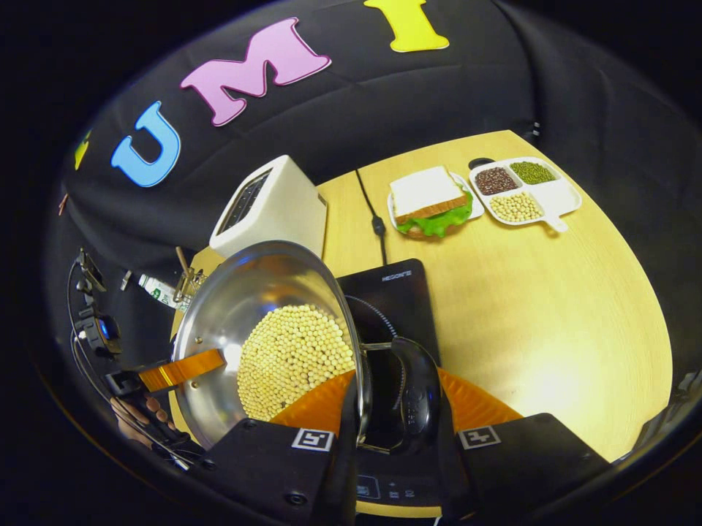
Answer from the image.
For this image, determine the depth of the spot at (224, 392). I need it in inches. Close to 8.5 inches.
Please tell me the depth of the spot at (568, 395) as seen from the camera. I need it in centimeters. Roughly 11.8 centimeters from the viewpoint.
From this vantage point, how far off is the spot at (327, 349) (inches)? Maybe 7.8 inches.
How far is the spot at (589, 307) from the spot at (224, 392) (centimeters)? It comes to 44.0 centimeters.
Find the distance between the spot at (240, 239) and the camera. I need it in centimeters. It's 30.8 centimeters away.
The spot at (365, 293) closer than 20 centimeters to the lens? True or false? False.
